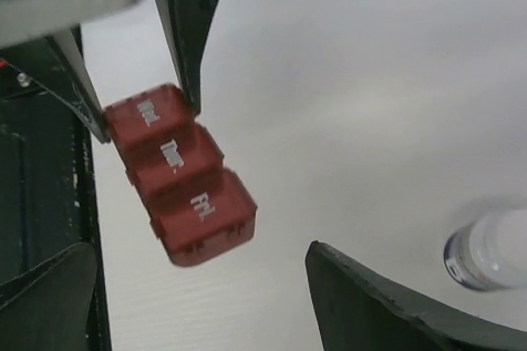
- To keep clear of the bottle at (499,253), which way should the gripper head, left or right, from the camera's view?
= left
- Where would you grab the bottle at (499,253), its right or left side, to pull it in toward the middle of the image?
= left
